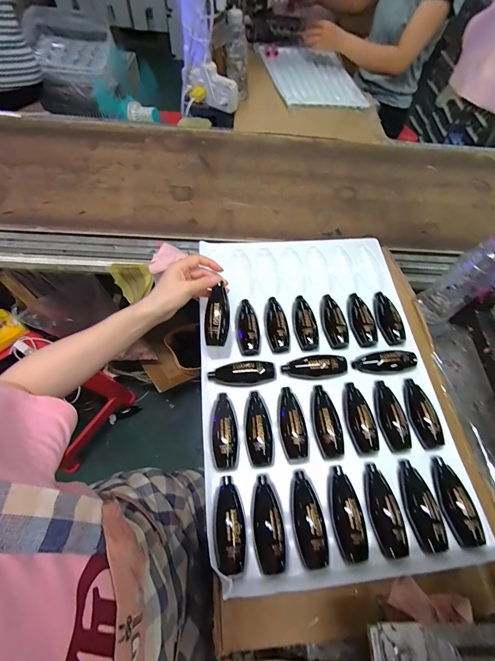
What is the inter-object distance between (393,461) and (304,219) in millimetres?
581

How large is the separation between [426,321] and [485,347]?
103mm

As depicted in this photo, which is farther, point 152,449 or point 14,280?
point 152,449

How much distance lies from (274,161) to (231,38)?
1.149ft

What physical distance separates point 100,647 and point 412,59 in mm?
1594

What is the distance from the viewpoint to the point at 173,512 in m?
0.49

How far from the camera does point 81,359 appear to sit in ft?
1.27

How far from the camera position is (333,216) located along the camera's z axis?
75.6 centimetres

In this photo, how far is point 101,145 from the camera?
0.83m

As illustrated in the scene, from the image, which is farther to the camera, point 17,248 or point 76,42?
point 76,42

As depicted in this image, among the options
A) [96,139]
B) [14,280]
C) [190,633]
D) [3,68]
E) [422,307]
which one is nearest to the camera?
[190,633]

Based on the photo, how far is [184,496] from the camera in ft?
1.81

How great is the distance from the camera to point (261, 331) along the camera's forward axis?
0.50m

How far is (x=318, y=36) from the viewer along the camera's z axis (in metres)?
1.04

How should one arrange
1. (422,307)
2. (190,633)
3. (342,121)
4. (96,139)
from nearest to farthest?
(190,633), (422,307), (96,139), (342,121)

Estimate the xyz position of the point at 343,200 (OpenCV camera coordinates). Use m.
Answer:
(0.260, -0.353, 0.792)

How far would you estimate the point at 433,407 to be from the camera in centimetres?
45.2

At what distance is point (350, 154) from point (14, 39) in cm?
145.4

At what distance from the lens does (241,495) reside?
391 mm

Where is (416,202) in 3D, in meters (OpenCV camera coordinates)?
(0.469, -0.354, 0.809)

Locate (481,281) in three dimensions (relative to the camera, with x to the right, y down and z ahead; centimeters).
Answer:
(37.4, -7.9, 46.7)

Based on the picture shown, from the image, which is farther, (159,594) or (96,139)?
(96,139)

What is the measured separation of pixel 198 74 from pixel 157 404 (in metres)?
1.19
